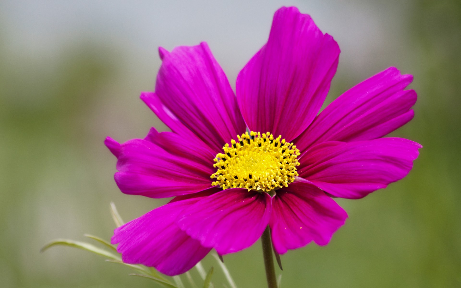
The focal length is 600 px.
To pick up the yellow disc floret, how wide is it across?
1.8 centimeters.
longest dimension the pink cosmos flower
7.4 centimeters.
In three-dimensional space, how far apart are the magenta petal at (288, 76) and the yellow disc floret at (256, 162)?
2.1 centimeters.
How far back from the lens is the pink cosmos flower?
13.6 centimeters.
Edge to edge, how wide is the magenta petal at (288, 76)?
1.9 centimeters.
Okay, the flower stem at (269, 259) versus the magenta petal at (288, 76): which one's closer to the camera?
The flower stem.
